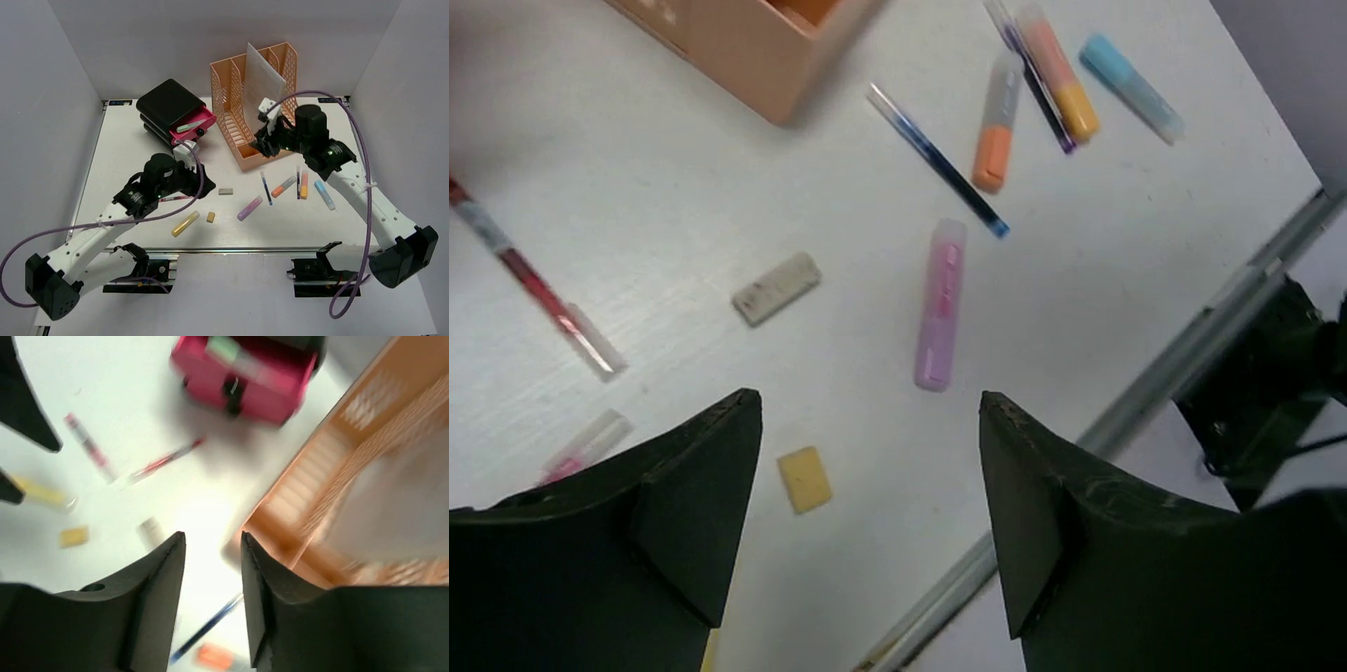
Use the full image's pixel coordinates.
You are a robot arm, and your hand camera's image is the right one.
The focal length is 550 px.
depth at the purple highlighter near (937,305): 15 inches
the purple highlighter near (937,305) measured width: 1 inch
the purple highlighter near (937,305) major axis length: 5 inches
